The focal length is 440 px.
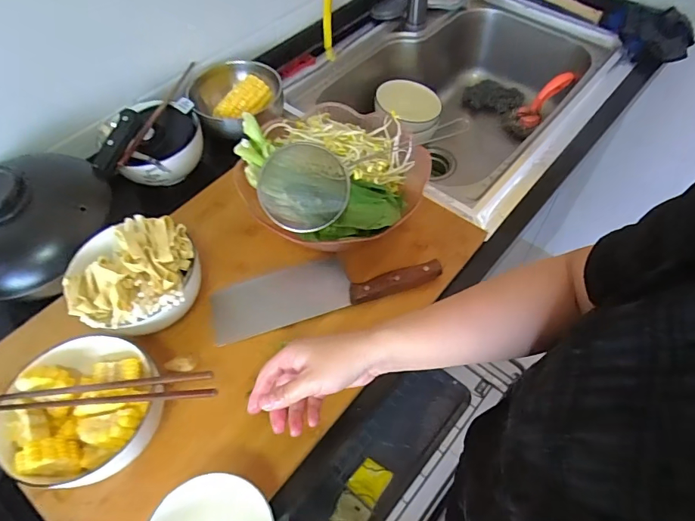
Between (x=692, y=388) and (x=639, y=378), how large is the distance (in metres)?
0.024

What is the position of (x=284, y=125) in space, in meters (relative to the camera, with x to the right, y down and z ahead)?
(-0.085, -0.184, 0.628)

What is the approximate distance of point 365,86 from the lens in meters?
0.966

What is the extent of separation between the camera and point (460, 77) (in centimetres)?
105.1

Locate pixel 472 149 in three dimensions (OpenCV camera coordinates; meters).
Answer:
(0.302, -0.266, 1.063)

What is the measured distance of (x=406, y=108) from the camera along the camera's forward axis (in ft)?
3.293

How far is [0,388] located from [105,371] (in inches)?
7.15

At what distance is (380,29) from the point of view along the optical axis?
0.931 meters

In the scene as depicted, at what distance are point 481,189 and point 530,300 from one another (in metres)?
0.368

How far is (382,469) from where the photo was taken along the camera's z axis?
726mm

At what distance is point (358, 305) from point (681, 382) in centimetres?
39.6

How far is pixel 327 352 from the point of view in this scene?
1.236 ft

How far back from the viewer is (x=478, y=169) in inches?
42.65

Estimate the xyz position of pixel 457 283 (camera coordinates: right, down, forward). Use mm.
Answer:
(159, 33, 619)

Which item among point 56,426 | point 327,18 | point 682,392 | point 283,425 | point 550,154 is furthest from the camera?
point 327,18

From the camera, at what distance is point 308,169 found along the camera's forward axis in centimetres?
57.1

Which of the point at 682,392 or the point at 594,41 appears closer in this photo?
the point at 682,392

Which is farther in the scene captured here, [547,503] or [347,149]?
[347,149]

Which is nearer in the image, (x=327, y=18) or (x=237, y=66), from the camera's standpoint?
(x=237, y=66)

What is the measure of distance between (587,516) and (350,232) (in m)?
0.407

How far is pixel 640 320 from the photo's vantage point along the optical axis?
0.713ft

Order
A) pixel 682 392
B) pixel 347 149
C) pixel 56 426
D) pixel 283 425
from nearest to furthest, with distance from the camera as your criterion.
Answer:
pixel 682 392 < pixel 283 425 < pixel 56 426 < pixel 347 149

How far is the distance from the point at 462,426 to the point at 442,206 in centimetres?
39.5
